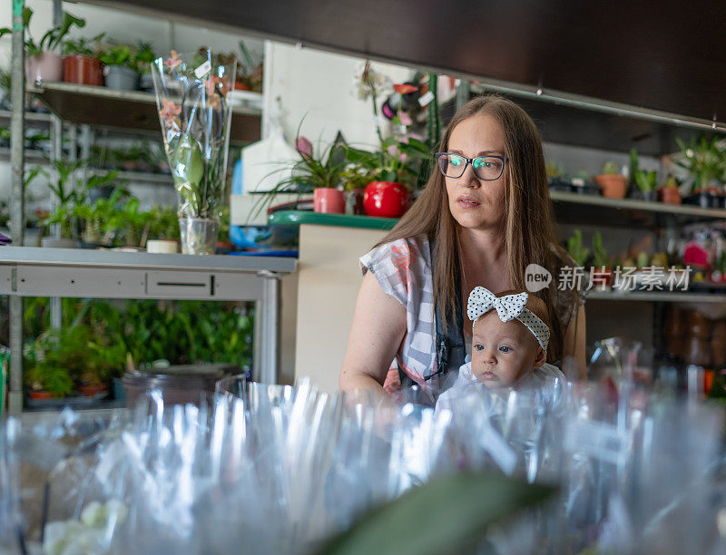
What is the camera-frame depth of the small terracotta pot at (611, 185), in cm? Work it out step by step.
Edges: (596, 182), (628, 182)
True size across the view ≈ 14.9 cm
Size in pixels = 628 - 596 = 32 px
Focal length ≈ 600 px
Distance from the camera = focal length × true size / size in pixels = 600 × 14.9 / 32 = 279.4 cm
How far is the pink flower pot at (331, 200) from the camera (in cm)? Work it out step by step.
Edges: (313, 200), (345, 200)
True size across the view ≈ 9.5 cm
Size in pixels = 345 - 313 = 32 px
Distance from the camera = focal length × true size / size in pixels = 600 × 9.5 / 32 = 178.1 cm
